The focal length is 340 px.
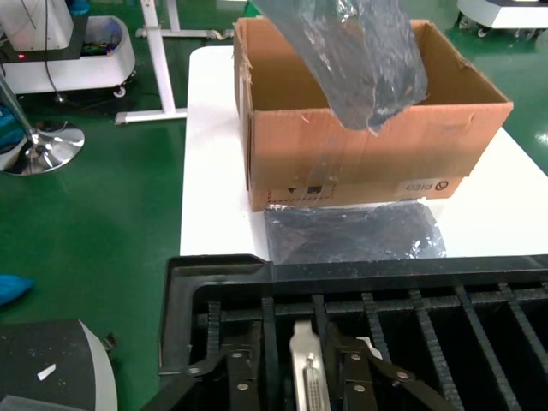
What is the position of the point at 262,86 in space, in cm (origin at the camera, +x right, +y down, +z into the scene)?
(-2.3, -21.1, 58.5)

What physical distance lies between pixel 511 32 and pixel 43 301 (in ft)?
12.275

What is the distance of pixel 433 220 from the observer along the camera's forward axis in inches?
17.91

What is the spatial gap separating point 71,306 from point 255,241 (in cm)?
93.3

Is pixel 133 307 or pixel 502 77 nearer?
pixel 133 307

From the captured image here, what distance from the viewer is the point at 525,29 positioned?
9.180 ft

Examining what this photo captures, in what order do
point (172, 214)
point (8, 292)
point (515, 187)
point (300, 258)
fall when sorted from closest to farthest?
point (300, 258) < point (515, 187) < point (8, 292) < point (172, 214)

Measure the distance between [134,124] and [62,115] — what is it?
38.6 centimetres

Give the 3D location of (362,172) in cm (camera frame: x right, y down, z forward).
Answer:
(11.4, -4.6, 44.1)

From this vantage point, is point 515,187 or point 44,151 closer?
point 515,187

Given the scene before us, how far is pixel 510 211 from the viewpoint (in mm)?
504

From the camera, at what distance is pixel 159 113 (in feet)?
5.582

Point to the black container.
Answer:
[223,270]

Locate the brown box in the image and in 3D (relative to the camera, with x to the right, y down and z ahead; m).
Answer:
(360,145), at (0.102, -0.074, 0.404)

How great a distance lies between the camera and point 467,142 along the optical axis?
42.3 centimetres

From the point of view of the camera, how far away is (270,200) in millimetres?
464

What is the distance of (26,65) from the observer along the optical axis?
4.992ft

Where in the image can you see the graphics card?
[307, 369]

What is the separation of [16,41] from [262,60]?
1.601 metres

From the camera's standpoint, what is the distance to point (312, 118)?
0.363 meters
